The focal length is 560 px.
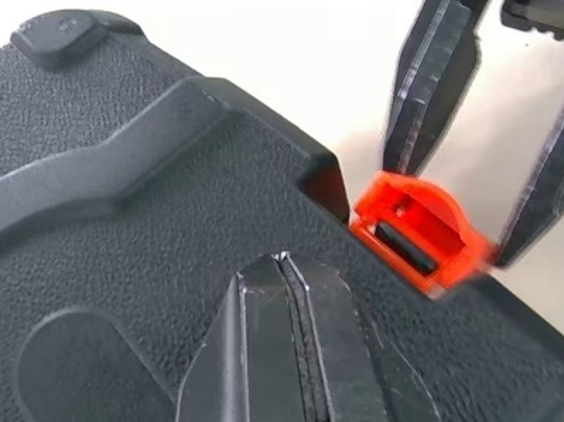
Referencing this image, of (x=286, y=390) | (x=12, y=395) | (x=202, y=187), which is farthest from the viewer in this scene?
(x=202, y=187)

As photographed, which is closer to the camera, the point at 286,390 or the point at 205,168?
the point at 286,390

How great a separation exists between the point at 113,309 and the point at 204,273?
2.0 cm

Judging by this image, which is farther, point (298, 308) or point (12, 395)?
point (12, 395)

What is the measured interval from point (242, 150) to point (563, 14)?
89 mm

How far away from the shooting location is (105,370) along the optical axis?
0.102 metres

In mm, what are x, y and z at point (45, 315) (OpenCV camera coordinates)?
(-49, 22, 110)

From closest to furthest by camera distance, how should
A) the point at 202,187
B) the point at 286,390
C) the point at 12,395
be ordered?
1. the point at 286,390
2. the point at 12,395
3. the point at 202,187

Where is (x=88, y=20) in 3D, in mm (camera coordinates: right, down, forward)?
(-55, -54, 157)

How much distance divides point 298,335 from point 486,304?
0.050 m

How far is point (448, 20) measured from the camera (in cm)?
14.0

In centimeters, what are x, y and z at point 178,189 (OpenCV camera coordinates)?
(-2.3, -0.5, 12.4)

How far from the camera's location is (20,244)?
11.9cm

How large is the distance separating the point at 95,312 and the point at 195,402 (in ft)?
0.174

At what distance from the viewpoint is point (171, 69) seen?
0.486 feet

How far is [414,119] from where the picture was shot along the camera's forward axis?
0.139m

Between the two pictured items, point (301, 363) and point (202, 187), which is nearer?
point (301, 363)

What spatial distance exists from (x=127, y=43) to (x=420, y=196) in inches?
3.52

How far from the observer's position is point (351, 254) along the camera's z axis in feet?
0.365

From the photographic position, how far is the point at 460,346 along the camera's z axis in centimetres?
10.1

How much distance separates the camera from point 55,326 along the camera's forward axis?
10.8 cm

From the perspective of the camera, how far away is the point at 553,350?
10.0cm

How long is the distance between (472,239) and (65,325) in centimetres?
8.7
